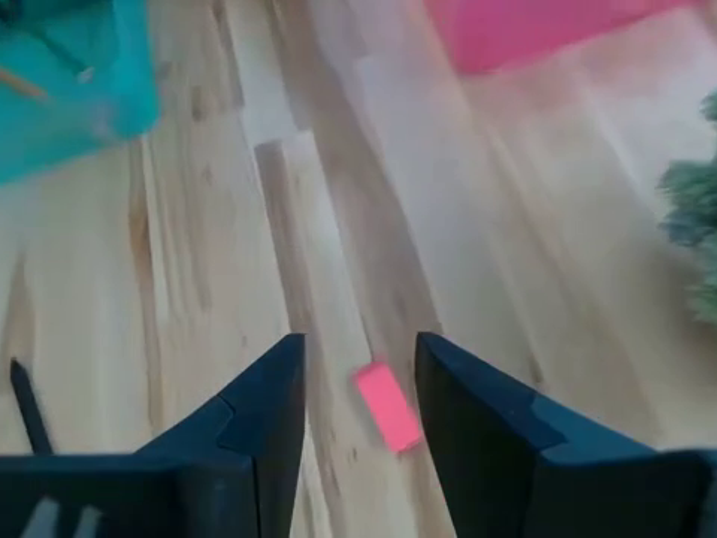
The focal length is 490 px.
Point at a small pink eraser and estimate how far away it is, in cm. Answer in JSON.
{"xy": [386, 407], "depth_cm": 26.9}
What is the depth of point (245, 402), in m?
0.07
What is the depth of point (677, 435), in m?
0.24
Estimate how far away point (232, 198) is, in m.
0.34
